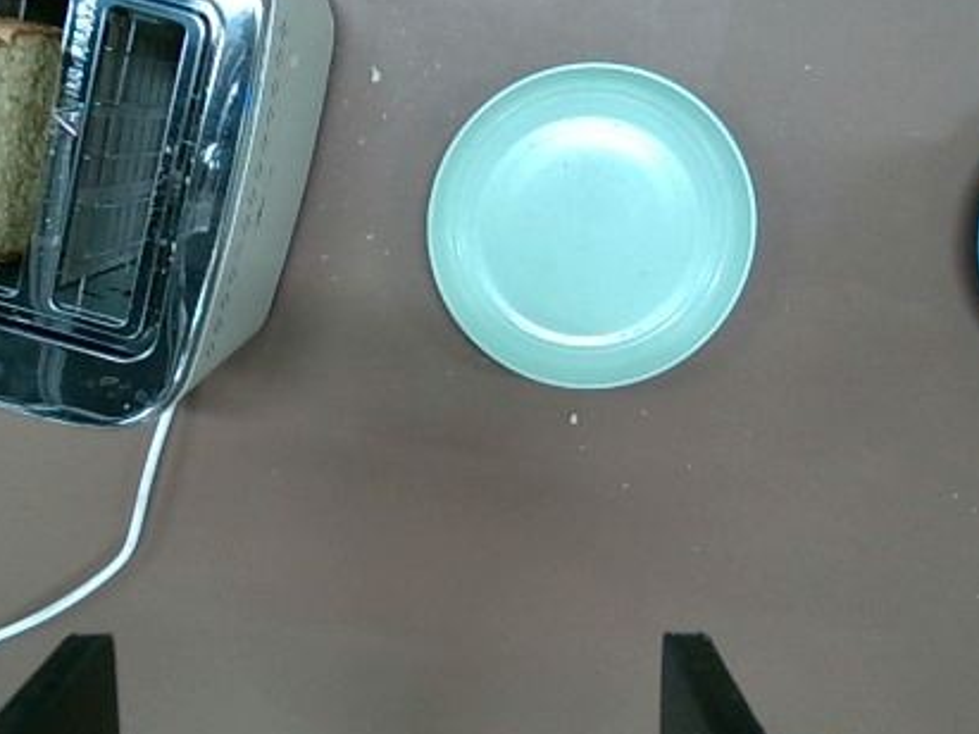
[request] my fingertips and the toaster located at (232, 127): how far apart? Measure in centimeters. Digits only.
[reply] 29
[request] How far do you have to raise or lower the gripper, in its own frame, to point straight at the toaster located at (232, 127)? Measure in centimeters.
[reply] 12 up
